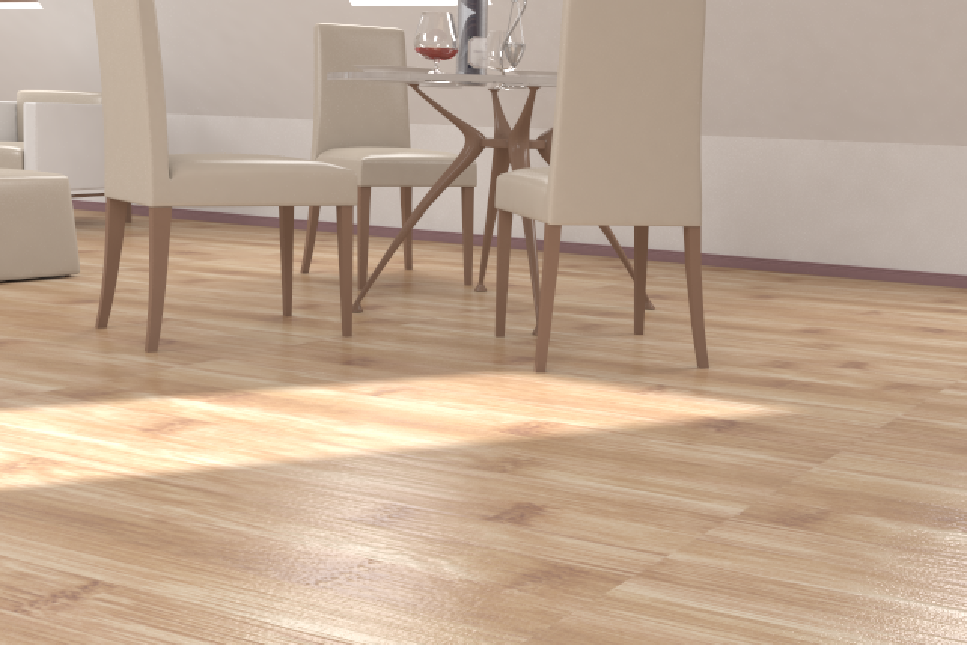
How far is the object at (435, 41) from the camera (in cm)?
400.0
